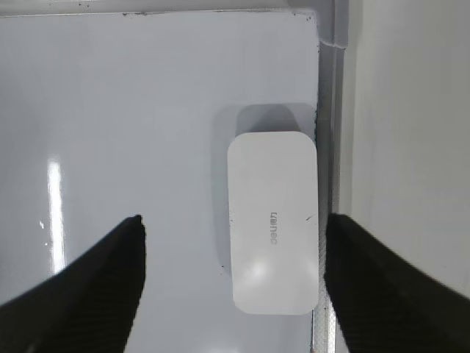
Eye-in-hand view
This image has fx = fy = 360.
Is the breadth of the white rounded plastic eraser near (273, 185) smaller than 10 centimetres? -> Yep.
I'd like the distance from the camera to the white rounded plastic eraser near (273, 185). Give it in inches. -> 10.7 inches.
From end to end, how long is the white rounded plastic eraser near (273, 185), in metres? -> 0.142 metres.
